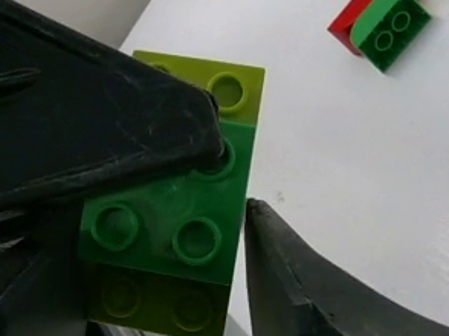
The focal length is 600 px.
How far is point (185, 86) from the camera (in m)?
0.110
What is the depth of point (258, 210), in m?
0.136
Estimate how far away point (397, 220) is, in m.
0.335
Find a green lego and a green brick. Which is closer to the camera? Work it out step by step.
Green lego: pixel (129, 298), depth ~ 12.5 cm
Green brick: pixel (387, 26), depth ~ 38.6 cm
Comparison: 12.5 < 38.6
Closer: green lego
